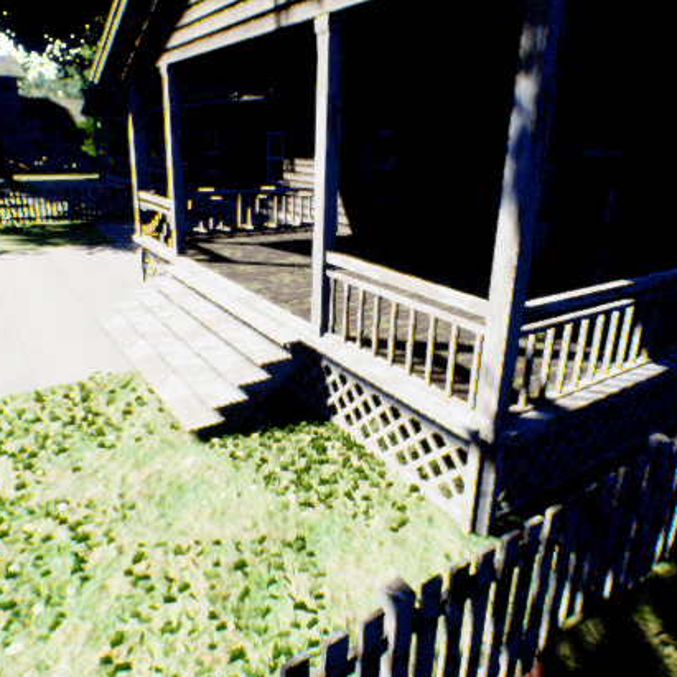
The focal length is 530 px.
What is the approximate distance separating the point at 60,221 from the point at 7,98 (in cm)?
3498

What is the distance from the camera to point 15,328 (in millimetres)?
9038

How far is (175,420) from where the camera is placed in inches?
251

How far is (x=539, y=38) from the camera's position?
3.37m

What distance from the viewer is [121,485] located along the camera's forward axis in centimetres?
520

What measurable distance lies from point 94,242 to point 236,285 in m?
10.5

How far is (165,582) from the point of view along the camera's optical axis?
4.15 m

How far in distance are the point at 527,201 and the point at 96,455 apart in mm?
4904

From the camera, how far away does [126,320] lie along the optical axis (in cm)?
914

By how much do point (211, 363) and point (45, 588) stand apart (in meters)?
3.09

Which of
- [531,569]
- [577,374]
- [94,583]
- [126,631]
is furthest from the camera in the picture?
[577,374]

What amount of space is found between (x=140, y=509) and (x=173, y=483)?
17.4 inches

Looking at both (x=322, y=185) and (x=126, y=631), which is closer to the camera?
(x=126, y=631)

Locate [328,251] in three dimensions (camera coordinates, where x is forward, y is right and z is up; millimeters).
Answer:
(5923, -121, 1004)

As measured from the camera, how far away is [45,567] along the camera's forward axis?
4214mm

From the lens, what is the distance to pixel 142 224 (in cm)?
1182

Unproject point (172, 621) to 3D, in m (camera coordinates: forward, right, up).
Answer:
(3.81, -1.17, -1.97)

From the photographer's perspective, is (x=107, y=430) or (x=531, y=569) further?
(x=107, y=430)

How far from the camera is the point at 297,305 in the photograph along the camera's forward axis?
300 inches

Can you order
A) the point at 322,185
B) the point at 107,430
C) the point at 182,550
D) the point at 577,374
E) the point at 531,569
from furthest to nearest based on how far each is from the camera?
the point at 107,430, the point at 322,185, the point at 577,374, the point at 182,550, the point at 531,569

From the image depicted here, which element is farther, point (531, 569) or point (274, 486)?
point (274, 486)

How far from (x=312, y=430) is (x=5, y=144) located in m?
52.3

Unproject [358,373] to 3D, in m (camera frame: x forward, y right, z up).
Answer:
(5.54, 0.20, -0.34)
